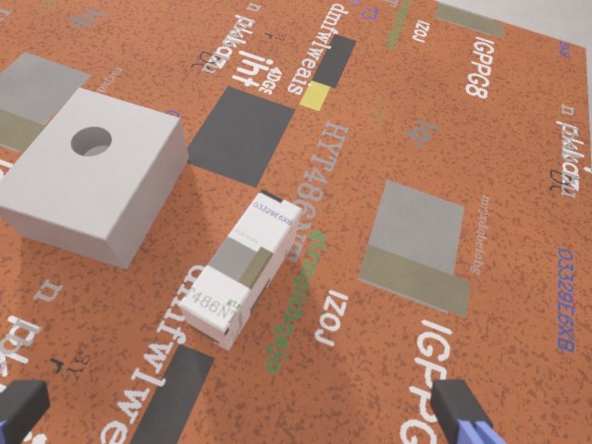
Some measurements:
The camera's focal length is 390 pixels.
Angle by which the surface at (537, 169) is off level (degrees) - 0°
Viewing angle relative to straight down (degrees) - 30°
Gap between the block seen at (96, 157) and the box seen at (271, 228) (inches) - 1.4 in
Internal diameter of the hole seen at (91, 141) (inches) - 0.6 in
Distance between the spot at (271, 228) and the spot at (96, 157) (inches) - 2.9 in
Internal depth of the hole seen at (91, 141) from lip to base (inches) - 0.5 in
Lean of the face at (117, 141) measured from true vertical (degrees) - 90°
